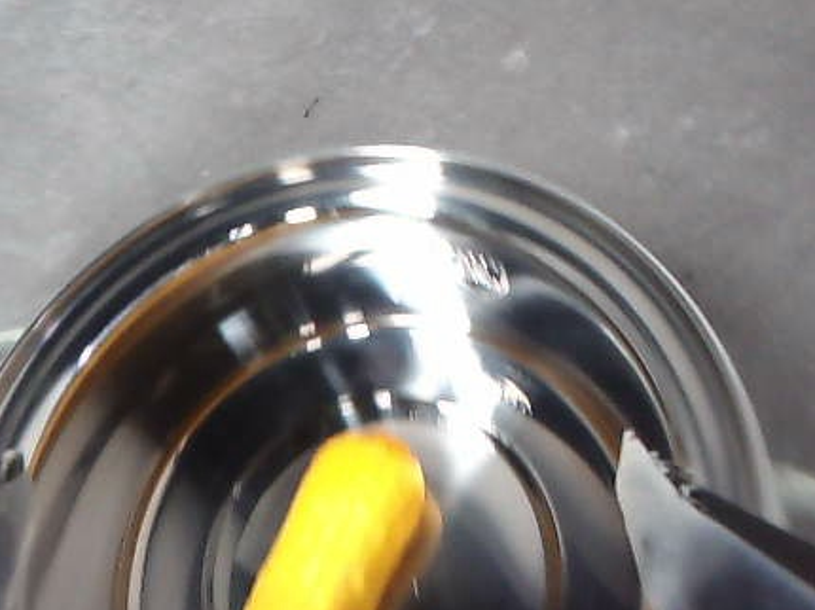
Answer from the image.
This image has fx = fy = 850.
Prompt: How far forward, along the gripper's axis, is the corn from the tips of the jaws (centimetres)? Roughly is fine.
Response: 11 cm

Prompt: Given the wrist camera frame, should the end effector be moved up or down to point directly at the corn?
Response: down

